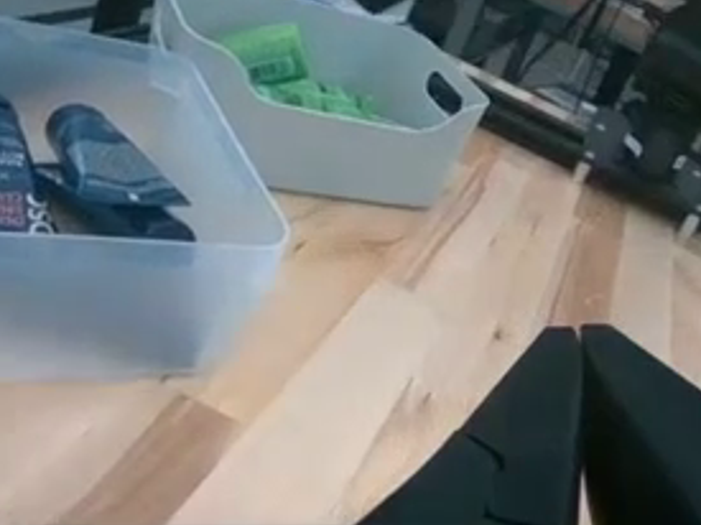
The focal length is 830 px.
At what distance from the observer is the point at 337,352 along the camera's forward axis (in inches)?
15.46

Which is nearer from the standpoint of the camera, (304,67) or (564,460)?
(564,460)

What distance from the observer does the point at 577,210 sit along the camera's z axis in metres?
0.648

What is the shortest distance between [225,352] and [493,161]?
1.237 ft

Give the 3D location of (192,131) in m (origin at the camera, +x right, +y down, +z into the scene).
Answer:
(-0.076, -0.066, 0.431)

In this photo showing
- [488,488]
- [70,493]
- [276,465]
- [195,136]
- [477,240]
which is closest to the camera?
[488,488]

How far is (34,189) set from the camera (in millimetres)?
400

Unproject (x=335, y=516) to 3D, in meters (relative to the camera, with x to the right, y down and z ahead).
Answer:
(-0.004, 0.091, 0.308)

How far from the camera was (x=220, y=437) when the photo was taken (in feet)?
1.070

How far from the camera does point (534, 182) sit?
66.8 centimetres

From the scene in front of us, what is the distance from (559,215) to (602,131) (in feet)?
0.525

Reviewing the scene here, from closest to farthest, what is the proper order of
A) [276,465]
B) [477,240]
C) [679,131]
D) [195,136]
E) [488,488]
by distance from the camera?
[488,488]
[276,465]
[195,136]
[477,240]
[679,131]

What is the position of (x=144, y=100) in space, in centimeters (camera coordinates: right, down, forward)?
(-10.5, -8.5, 45.3)

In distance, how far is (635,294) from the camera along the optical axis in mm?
547

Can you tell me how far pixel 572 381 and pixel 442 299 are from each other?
38.1cm

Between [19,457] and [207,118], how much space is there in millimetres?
190

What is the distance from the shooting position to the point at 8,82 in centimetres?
43.1

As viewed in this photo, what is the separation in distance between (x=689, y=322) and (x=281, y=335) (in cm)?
30.0

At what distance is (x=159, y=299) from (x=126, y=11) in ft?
1.451

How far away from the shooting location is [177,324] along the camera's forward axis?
13.04 inches

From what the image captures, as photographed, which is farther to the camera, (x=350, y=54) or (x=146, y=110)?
(x=350, y=54)

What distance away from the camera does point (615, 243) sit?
616 mm
